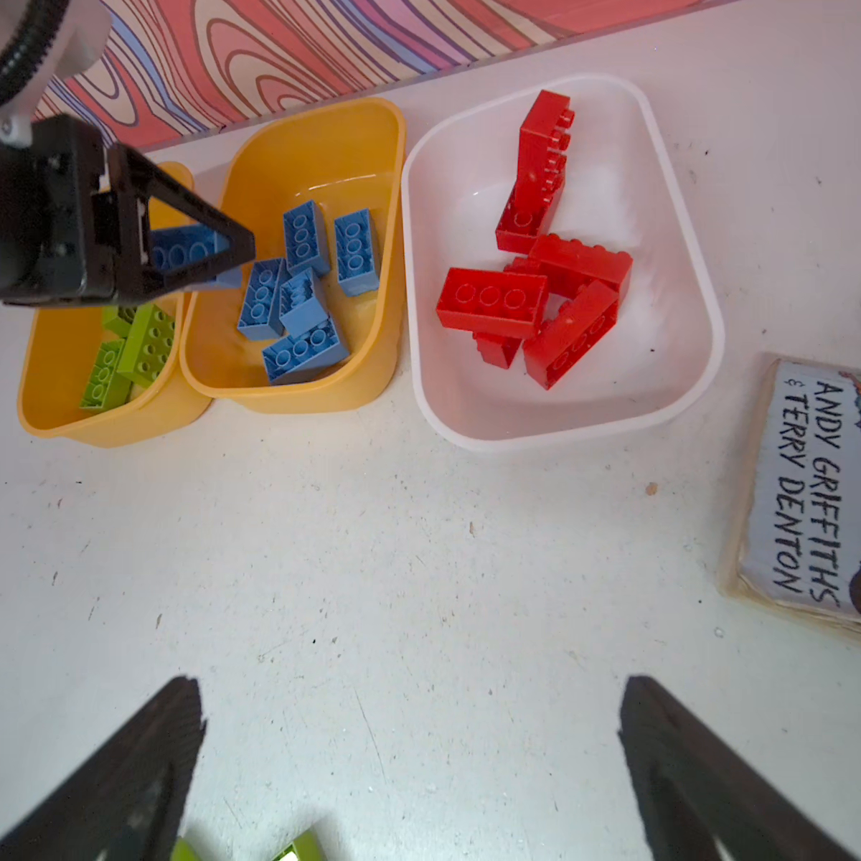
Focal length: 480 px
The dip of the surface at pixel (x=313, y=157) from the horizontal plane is 79 degrees.
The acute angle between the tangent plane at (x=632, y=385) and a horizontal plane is 2 degrees.
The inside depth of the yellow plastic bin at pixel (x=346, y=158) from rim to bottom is 6.1 cm.
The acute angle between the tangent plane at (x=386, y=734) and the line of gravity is 90 degrees.
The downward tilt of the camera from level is 64 degrees.
